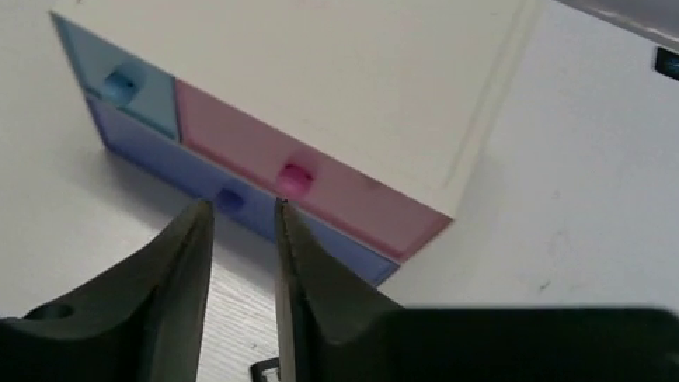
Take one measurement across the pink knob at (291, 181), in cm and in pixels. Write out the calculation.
Real size ≈ 1.9 cm
Edge pixels: (278, 175), (309, 190)
Size in pixels = √((309 - 278)² + (190 - 175)²) = 34 px
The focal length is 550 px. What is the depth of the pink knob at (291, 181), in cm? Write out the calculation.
Depth = focal length · real size / size in pixels = 550 · 1.9 / 34 = 30.7 cm
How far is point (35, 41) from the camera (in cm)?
46.8
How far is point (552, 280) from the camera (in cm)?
40.9
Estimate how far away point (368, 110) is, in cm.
27.4
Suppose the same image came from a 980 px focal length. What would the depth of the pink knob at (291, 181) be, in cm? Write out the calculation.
Depth = focal length · real size / size in pixels = 980 · 1.9 / 34 = 54.8 cm
